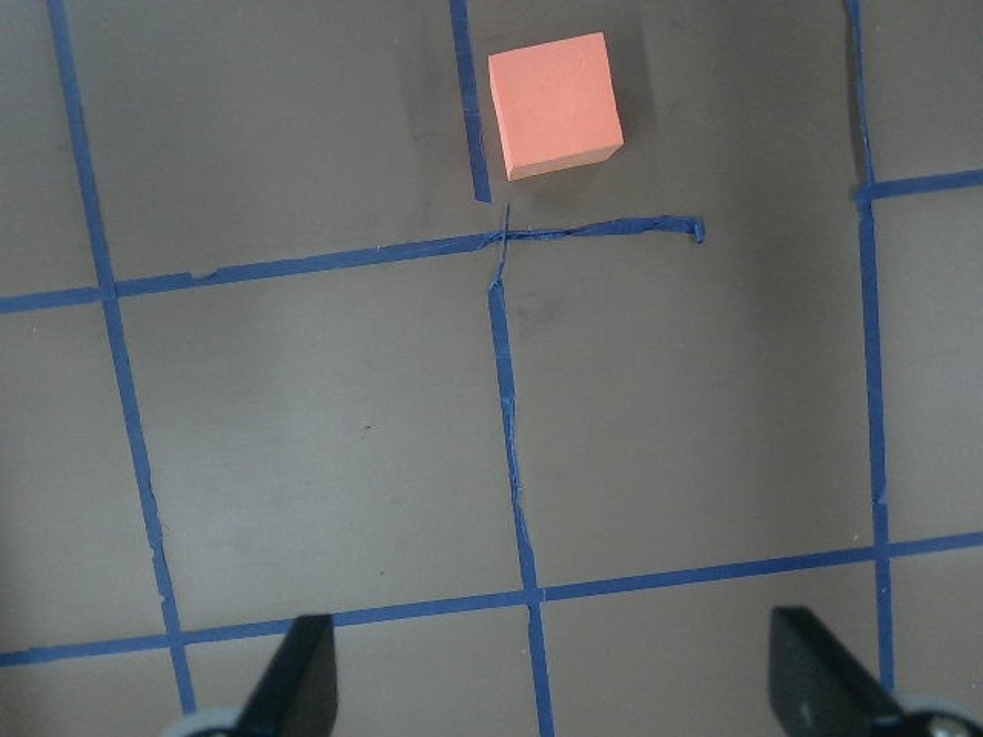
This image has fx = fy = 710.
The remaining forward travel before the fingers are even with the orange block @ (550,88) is 0.234 metres.
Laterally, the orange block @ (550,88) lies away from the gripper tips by 0.015 metres to the right.
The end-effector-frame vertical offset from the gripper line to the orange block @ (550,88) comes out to 0.183 metres up.
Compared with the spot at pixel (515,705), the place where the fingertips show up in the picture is higher.
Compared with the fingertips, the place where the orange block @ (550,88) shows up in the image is higher.
